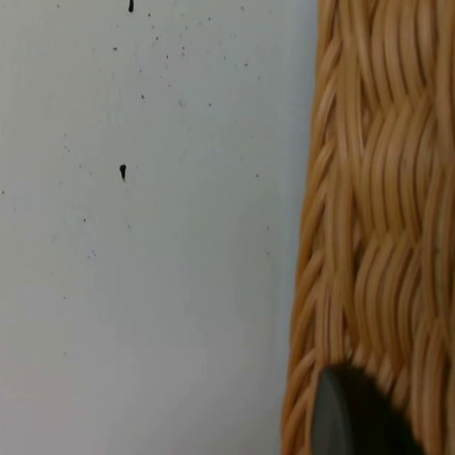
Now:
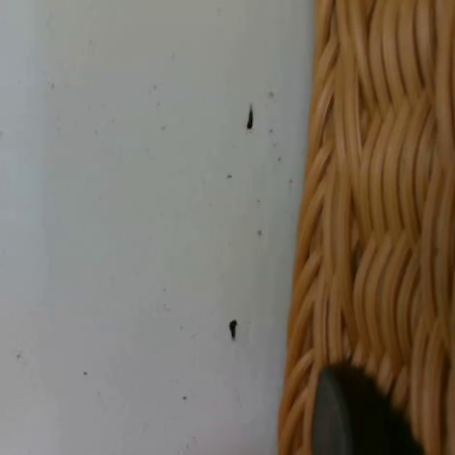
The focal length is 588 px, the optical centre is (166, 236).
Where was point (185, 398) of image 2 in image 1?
[87, 221]
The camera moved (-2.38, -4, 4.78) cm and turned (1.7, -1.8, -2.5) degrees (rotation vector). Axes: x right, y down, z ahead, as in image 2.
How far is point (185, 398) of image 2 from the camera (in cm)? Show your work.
Same point in image 1: (87, 221)
Lens distortion: small
Without the rotation = (87, 221) rotated by (-1.7, 1.8, 2.5) degrees = (106, 235)
Disparity in y = 235 − 398 = -163 px
Pixels from centre = 235 − 236 = -1 px
Depth = (focal length × move down − pixels from centre × move ahead) / disparity = (588 × (-4) − (-1) × 4.78) / (-163) = (-2352 − (-4.78)) / (-163) = -2347.22 / (-163) = 14.4 cm
